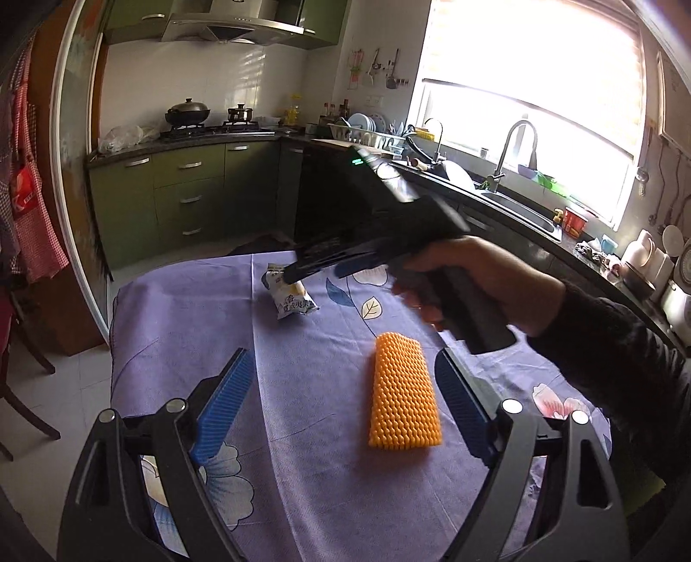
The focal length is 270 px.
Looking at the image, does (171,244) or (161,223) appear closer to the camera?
(161,223)

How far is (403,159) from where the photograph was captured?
1.178m

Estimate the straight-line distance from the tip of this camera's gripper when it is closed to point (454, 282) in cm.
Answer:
10.0

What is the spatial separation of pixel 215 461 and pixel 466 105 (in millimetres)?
1836

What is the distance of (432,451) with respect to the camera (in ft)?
0.698

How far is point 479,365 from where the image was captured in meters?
0.316

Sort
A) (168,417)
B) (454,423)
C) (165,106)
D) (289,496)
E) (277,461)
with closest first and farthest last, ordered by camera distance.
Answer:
(168,417), (289,496), (277,461), (454,423), (165,106)

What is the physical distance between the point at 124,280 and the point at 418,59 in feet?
7.665

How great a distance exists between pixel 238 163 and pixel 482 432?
1.768 meters

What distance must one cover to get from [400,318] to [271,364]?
194 millimetres

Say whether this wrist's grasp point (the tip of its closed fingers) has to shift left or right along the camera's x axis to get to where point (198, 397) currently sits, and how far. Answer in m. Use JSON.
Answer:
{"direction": "left", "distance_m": 0.053}

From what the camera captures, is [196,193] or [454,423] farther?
[196,193]

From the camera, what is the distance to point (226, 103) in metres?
1.535

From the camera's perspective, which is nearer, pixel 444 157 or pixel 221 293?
pixel 221 293

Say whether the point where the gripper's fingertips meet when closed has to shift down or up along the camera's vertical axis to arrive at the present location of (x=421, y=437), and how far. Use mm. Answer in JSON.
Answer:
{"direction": "down", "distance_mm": 106}

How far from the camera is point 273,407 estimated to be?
0.755 ft

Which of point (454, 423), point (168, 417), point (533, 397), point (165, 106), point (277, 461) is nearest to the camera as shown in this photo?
point (168, 417)

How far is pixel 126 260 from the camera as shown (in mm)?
1241

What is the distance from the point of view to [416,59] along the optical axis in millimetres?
1219

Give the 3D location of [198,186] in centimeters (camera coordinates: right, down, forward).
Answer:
(-87.8, -59.1, 137.1)

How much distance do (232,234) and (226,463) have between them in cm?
176.3

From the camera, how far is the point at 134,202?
1.121 meters

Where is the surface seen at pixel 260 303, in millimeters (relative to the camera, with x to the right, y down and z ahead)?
(-108, 26, 335)

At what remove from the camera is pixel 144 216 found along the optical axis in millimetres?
1207

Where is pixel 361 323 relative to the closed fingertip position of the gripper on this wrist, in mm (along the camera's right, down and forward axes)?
(25, 19, 221)

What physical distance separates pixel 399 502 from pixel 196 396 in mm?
200

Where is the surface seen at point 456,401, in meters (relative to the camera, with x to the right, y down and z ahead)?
(0.044, 0.046, 0.090)
